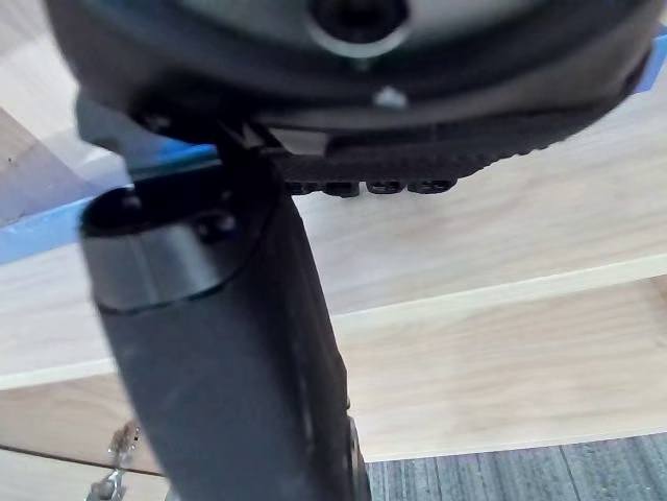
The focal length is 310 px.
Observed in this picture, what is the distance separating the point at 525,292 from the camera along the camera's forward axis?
99 mm

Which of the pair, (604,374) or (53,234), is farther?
(604,374)

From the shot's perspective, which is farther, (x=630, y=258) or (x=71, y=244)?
(x=71, y=244)

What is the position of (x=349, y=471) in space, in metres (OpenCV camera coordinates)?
(0.002, 0.046, 0.068)

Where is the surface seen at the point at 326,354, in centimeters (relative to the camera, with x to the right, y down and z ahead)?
(-0.3, 2.0, 6.5)

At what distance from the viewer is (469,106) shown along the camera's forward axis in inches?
1.82

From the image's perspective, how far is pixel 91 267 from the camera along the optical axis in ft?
0.147

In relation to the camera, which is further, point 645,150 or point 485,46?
point 645,150

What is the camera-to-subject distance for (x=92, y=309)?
0.143 m

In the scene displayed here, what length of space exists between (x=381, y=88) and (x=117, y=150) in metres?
0.044

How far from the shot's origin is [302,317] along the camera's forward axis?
2.32 inches

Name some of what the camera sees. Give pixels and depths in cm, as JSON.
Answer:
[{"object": "blue folder", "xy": [41, 230], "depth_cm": 17.0}]

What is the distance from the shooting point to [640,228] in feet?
0.320

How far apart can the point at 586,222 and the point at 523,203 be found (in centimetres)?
2.0

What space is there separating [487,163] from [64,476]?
59.8cm

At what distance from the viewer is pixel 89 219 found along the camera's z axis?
4.6cm

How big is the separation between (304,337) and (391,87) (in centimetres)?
4.4

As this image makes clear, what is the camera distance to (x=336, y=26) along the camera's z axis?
0.036 m
